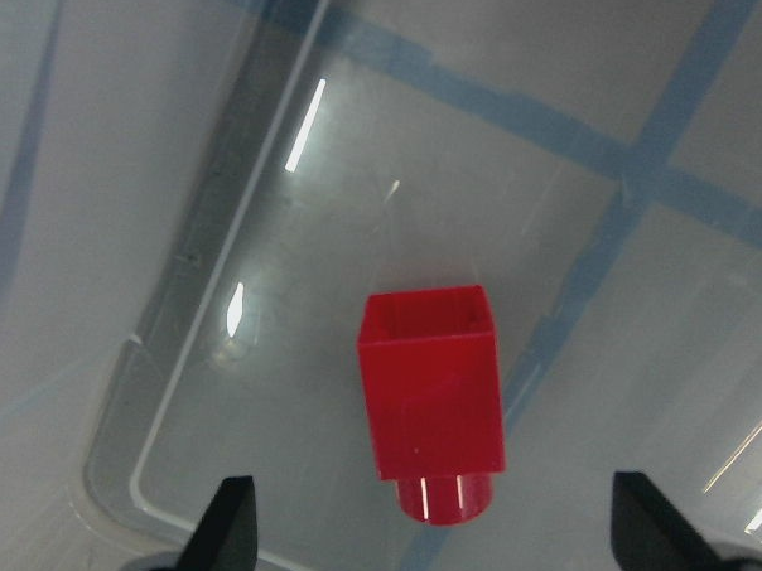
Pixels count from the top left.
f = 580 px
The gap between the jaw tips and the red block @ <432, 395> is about 1.7 in.
